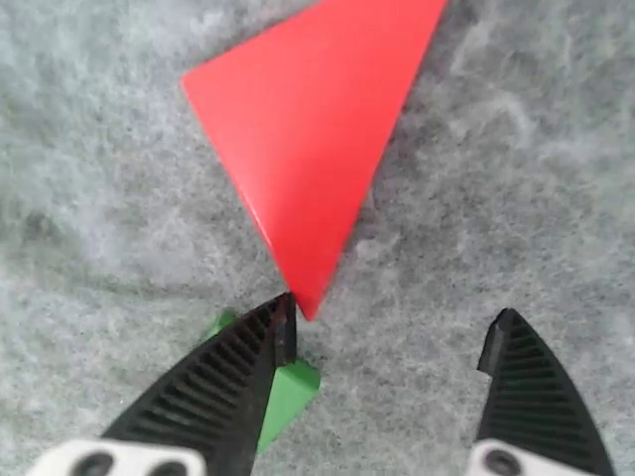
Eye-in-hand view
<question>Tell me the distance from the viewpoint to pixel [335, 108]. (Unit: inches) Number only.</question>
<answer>4.1</answer>
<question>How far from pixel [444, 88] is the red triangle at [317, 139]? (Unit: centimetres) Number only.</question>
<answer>3.4</answer>
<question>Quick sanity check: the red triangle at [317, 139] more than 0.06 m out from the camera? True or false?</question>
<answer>True.</answer>
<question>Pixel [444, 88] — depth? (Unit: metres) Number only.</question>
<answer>0.110</answer>
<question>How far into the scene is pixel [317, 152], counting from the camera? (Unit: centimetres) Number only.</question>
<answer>10.7</answer>
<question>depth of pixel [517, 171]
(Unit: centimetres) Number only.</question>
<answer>11.7</answer>
